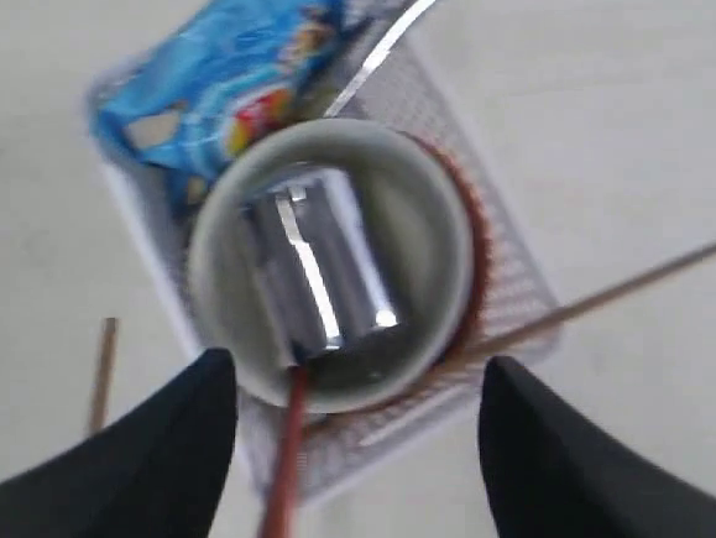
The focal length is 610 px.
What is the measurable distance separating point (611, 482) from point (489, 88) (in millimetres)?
338

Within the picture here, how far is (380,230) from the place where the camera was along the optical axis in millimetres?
279

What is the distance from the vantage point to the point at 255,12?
0.248m

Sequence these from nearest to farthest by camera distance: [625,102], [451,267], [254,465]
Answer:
[451,267]
[254,465]
[625,102]

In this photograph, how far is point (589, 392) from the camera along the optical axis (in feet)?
1.160

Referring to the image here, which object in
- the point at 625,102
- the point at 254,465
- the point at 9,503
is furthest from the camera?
the point at 625,102

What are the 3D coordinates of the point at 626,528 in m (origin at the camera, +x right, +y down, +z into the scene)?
(0.027, 0.026, 0.064)

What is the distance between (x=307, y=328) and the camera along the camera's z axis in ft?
0.862

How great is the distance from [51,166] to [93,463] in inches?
12.59

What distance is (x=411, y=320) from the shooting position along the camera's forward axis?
0.276m

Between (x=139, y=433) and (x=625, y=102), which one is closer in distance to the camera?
(x=139, y=433)

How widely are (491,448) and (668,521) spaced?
4.9cm

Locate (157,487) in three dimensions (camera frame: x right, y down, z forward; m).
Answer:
(-0.025, 0.027, 0.076)

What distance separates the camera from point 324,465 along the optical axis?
13.05 inches

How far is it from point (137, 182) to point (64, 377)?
12.3 cm

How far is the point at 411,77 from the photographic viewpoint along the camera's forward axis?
1.242 feet

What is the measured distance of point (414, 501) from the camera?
0.337m

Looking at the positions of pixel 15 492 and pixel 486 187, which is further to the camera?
pixel 486 187

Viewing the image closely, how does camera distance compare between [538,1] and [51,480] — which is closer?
[51,480]

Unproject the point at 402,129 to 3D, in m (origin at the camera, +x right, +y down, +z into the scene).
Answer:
(0.027, -0.086, 0.373)

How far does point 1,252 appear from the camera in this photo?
0.338 meters

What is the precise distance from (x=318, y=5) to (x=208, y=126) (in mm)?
78
